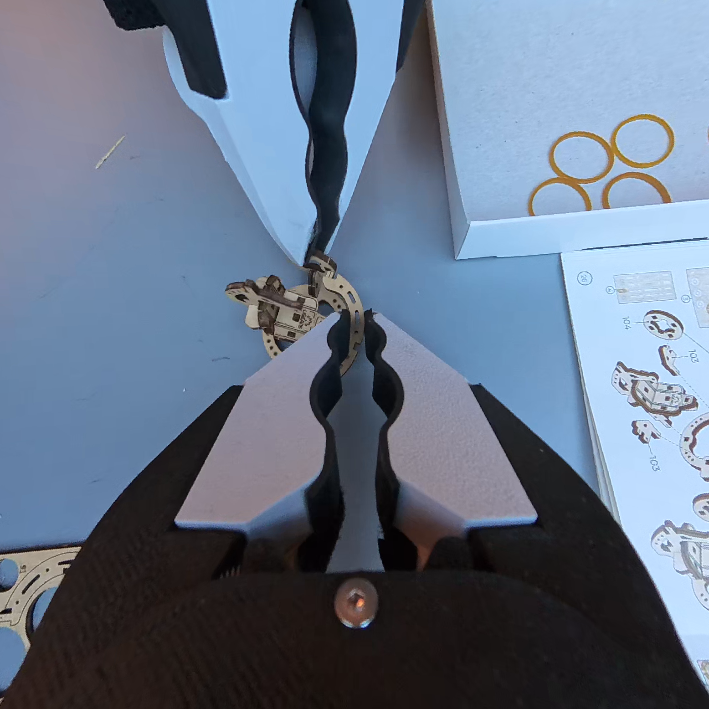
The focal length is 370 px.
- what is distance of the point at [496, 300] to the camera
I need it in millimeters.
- 164 millimeters
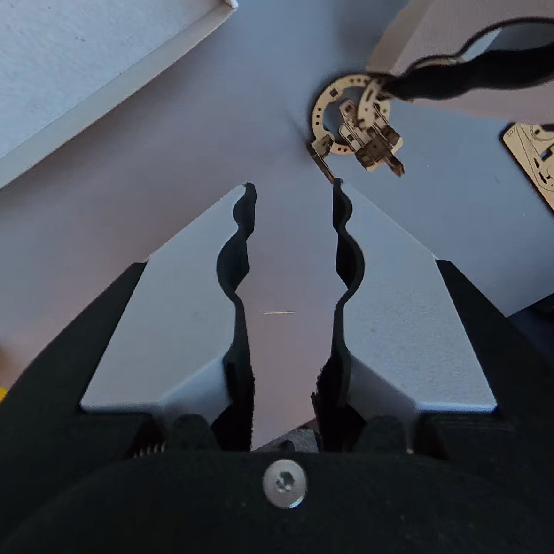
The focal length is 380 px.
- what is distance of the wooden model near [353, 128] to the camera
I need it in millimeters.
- 164 millimeters
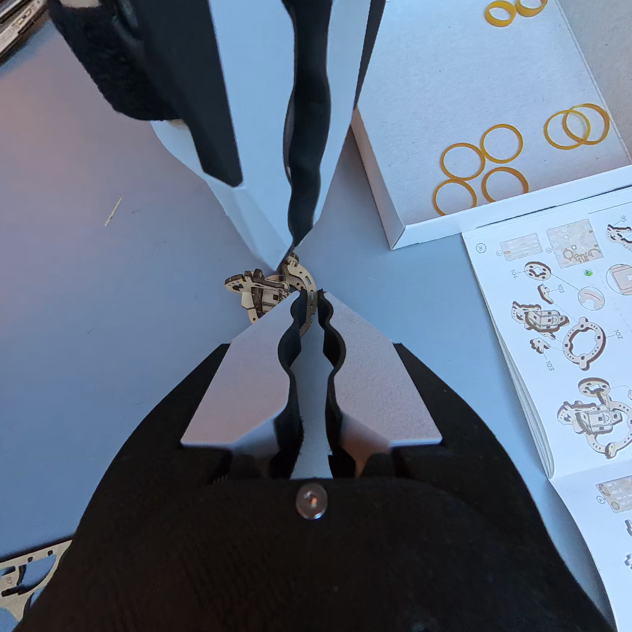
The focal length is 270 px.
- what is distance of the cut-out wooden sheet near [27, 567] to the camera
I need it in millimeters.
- 157 millimeters
